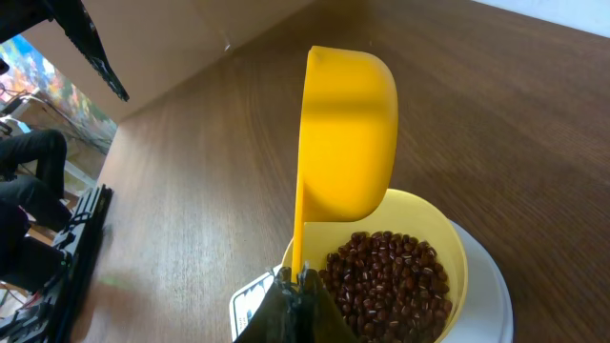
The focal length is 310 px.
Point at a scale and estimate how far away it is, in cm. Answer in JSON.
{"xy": [483, 325], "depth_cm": 18.6}
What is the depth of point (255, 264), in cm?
34.1
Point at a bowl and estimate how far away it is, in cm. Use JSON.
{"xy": [405, 214], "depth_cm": 22.4}
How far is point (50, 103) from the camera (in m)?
2.08
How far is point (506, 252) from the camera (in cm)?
24.2
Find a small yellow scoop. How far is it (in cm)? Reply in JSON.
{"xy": [350, 101], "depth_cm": 9.6}
